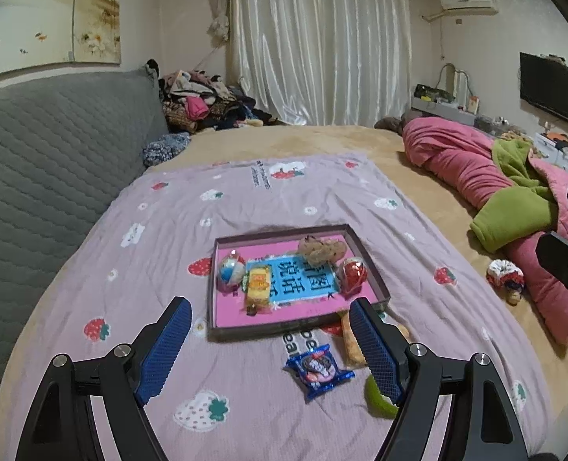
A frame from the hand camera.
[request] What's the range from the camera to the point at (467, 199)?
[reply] 0.674 meters
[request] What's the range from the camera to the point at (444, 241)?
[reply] 0.527 meters
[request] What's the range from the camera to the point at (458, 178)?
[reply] 0.715 meters
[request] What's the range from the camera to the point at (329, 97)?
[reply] 2.417 meters
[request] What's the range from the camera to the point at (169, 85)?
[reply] 1.588 meters
